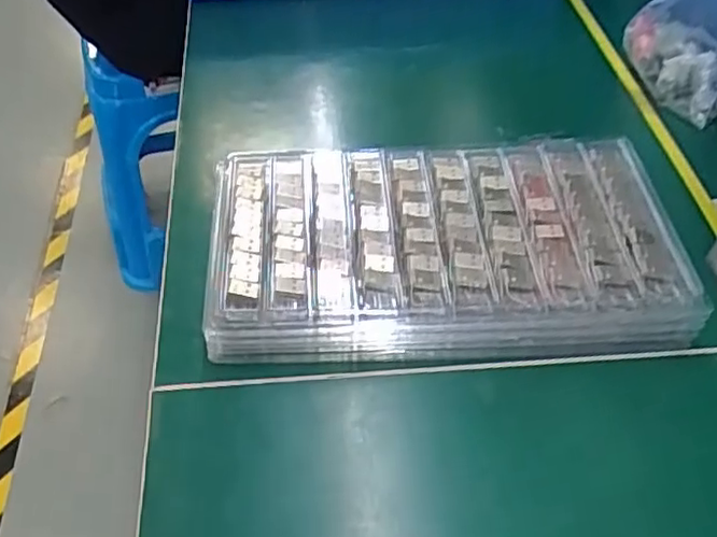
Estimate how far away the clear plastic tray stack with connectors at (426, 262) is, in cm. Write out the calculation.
Opposite edges: (205, 278), (688, 256)
True size: about 32.1 cm
Size in the image = sqrt((688 - 205)^2 + (278 - 256)^2) = 484 px
Focal length: about 690 px
Distance = focal length * true size / size in the image = 690 * 32.1 / 484 = 45.8 cm
